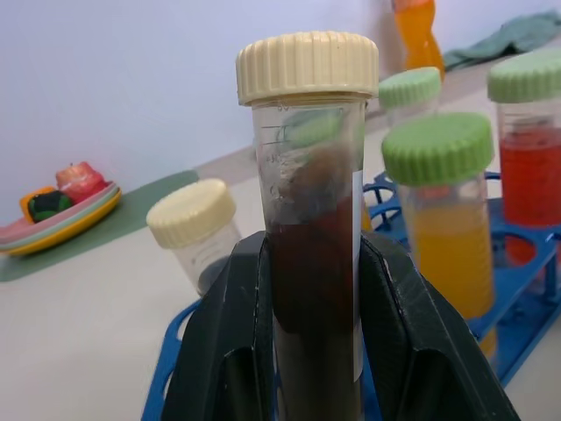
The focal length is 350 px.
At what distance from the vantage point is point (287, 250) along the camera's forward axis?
0.268 feet

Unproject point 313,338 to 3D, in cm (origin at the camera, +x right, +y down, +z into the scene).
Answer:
(0.8, 3.1, 8.6)

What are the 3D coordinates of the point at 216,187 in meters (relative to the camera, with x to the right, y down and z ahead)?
(-0.025, -0.010, 0.141)

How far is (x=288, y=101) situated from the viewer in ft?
0.24

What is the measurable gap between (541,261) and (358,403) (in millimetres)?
105

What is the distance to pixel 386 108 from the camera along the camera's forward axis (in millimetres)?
193

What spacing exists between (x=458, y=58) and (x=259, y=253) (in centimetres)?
69.3

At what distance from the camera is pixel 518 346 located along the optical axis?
6.23 inches

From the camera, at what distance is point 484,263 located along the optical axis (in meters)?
0.13

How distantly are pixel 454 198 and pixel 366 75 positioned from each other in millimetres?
60

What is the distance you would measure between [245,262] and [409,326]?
1.39 inches

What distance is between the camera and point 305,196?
0.253 ft

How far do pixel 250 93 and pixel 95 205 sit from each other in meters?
0.53

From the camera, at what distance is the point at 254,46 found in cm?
6.9

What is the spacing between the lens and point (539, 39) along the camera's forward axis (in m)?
0.56

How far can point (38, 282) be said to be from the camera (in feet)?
1.41

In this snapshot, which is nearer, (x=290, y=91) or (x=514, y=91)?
(x=290, y=91)

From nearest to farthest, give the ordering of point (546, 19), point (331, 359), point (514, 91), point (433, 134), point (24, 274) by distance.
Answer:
1. point (331, 359)
2. point (433, 134)
3. point (514, 91)
4. point (24, 274)
5. point (546, 19)

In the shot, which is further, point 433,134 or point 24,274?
point 24,274

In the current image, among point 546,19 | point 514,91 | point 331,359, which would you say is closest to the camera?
point 331,359

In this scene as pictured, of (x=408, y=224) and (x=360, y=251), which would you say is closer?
(x=360, y=251)

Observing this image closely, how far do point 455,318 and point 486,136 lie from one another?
68 millimetres

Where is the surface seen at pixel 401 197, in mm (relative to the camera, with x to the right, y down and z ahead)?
(43, -5, 124)
